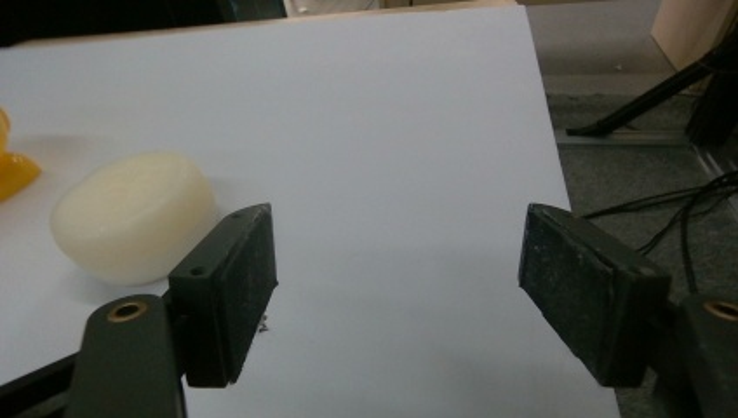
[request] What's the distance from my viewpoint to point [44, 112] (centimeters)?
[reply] 34.0
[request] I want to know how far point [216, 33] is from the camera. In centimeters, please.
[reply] 43.6
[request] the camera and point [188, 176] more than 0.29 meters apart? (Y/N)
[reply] N
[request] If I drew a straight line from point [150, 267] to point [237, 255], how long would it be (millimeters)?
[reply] 110
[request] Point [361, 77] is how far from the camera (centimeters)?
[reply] 29.6
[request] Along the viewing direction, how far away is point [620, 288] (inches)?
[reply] 2.6
